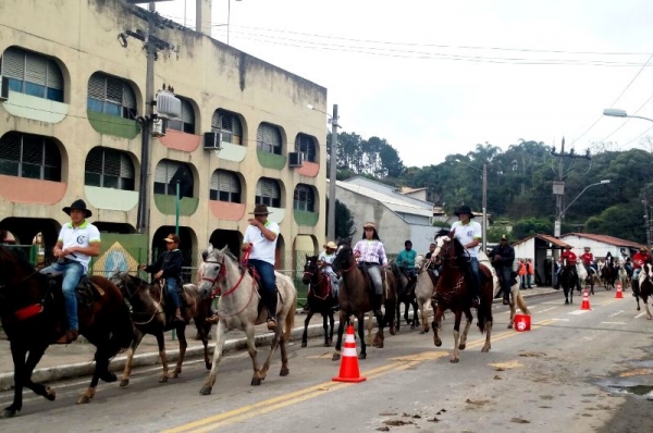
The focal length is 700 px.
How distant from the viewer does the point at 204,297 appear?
376 inches

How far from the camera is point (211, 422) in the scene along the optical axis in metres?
7.67

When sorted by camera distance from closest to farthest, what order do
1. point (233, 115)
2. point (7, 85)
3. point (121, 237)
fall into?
1. point (121, 237)
2. point (7, 85)
3. point (233, 115)

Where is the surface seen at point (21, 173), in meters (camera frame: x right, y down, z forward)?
(-11.33, -1.60, 25.94)

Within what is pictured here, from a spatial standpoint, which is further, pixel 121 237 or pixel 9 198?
pixel 9 198

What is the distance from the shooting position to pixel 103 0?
2752 centimetres

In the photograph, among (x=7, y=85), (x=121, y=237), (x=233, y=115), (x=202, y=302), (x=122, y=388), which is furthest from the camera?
(x=233, y=115)

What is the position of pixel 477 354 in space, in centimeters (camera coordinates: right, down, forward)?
(292, 267, 1354)

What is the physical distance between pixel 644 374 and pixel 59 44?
897 inches

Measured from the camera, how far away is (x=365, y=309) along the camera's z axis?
44.9 feet

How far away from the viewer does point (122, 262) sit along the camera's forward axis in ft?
57.4

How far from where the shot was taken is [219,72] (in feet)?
113

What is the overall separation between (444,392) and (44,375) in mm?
6442

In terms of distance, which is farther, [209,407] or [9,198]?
[9,198]

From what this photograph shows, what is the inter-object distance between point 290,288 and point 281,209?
1110 inches

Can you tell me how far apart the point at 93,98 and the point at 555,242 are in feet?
100

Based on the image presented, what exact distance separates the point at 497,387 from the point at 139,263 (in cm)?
1105

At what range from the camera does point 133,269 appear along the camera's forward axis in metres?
17.7

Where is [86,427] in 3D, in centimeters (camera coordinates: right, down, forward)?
(-265, 232, 771)

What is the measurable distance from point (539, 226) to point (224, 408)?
70.6m

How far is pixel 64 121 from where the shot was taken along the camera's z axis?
26.7 m

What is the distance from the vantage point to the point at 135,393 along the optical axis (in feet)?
33.1

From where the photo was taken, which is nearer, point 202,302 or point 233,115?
point 202,302
